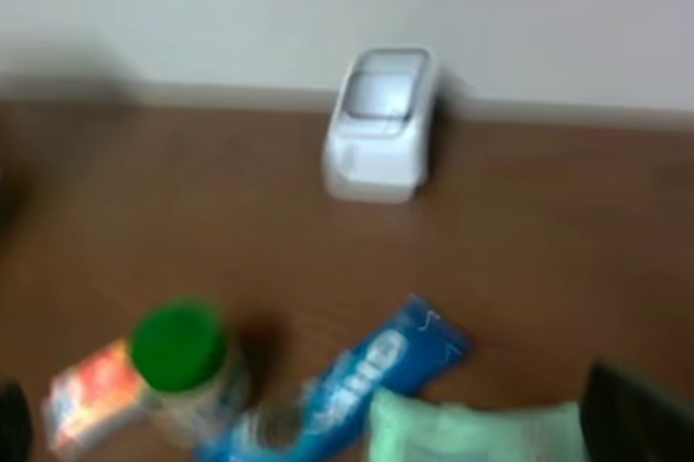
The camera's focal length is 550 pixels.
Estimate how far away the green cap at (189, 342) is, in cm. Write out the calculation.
Physical size: about 6.2 cm
Opposite edges: (133, 362), (222, 332)
Size in pixels = sqrt((222 - 133)^2 + (362 - 332)^2) = 94 px
Depth = focal length * physical size / size in pixels = 550 * 6.2 / 94 = 36.3 cm
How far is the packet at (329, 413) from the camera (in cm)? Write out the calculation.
Physical size: about 4.5 cm
Opposite edges: (310, 385), (350, 443)
Size in pixels = sqrt((350 - 310)^2 + (443 - 385)^2) = 70 px
Depth = focal length * physical size / size in pixels = 550 * 4.5 / 70 = 35.4 cm
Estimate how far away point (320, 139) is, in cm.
61.0
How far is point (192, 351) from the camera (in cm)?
34.7
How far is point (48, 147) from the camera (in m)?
0.74
